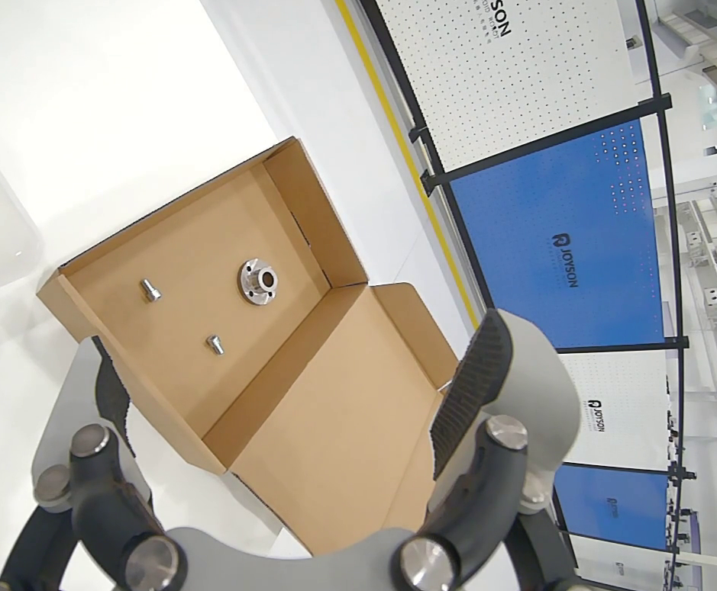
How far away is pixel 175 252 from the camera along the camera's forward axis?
1.147ft

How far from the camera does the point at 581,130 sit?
5.635ft

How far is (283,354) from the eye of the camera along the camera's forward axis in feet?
1.387

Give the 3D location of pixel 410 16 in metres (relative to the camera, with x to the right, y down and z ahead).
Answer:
(0.232, -1.228, 1.602)

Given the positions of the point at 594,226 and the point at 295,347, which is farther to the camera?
the point at 594,226

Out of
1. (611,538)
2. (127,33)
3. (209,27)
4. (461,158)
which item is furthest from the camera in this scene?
(611,538)

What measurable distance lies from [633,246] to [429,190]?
1051mm

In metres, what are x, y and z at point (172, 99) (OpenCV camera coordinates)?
(-0.197, -0.207, 0.359)

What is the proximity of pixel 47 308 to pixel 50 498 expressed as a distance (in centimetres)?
26.7

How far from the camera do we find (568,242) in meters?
2.050

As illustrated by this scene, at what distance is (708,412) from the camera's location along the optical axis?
2755 millimetres

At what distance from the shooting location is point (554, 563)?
0.247ft

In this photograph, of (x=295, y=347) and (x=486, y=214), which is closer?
(x=295, y=347)

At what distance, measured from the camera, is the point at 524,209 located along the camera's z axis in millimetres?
2022

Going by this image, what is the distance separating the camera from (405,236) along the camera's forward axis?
1819 millimetres

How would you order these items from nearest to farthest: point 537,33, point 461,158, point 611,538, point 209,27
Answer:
point 209,27 → point 537,33 → point 461,158 → point 611,538

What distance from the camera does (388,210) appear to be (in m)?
1.718

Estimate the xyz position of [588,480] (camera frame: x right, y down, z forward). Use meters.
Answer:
(1.789, 1.462, 3.026)

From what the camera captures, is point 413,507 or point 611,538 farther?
point 611,538

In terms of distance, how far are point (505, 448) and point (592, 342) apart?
268.6 cm

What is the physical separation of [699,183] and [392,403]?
2610mm

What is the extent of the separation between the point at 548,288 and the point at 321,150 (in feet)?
5.226

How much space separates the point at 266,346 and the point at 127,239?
190 mm
